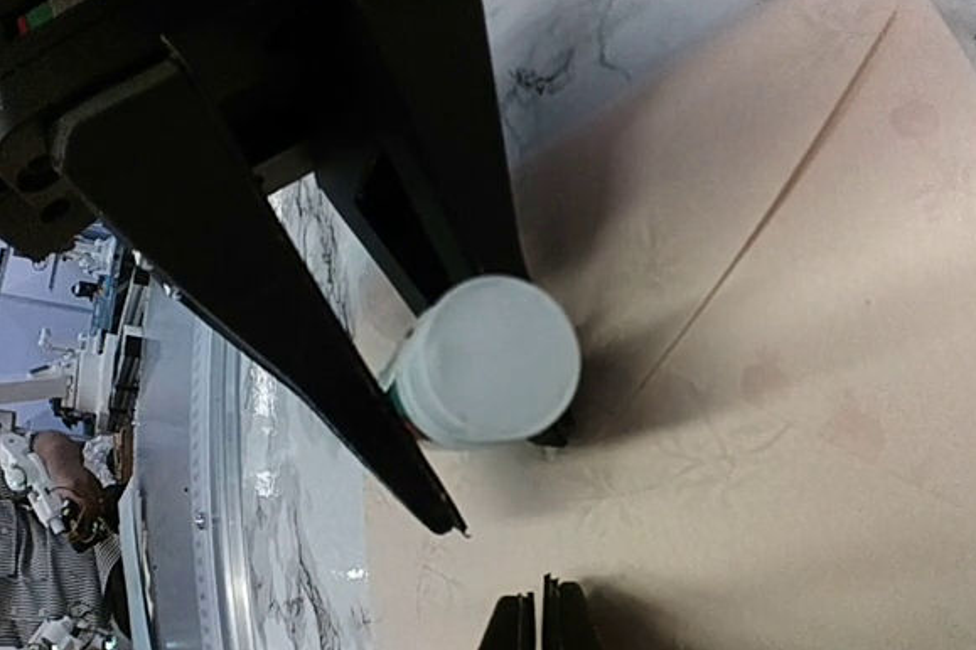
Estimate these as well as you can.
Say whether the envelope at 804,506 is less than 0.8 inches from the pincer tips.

no

